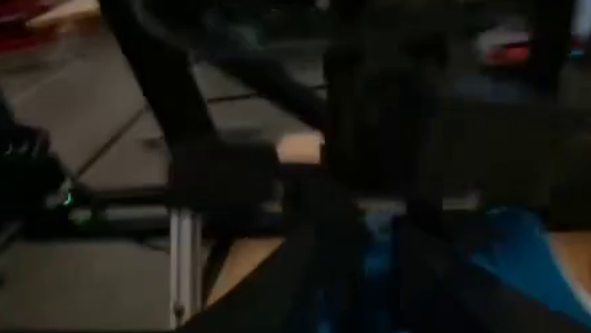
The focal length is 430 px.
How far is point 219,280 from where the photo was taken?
0.378 meters

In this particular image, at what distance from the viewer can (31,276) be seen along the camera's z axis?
0.446 meters

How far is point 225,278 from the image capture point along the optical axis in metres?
0.377

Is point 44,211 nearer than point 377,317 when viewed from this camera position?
No

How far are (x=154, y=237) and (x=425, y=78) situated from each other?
38.0 cm

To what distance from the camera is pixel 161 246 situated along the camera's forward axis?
0.429 meters

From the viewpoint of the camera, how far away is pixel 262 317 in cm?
6.2

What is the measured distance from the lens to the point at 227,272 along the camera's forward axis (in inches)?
15.08

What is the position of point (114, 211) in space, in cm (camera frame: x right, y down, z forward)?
(-19.7, 5.0, 48.3)

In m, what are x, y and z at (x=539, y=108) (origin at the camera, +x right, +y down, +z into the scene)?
(0.072, -0.017, 0.125)

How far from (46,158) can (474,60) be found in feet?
1.608

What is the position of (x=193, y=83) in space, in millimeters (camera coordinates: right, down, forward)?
(-79, -64, 343)

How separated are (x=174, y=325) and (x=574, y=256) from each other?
12.03 inches

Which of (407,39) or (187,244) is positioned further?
(187,244)

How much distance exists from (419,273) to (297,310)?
0.097 feet

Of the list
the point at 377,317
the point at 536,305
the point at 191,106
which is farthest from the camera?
the point at 191,106

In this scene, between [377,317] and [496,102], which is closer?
[496,102]

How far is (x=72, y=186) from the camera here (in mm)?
520

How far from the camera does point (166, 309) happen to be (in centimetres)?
36.1

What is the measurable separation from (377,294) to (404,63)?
4.06 inches

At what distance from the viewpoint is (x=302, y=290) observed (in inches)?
2.89

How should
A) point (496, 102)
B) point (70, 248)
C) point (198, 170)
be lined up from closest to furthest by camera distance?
point (496, 102)
point (198, 170)
point (70, 248)
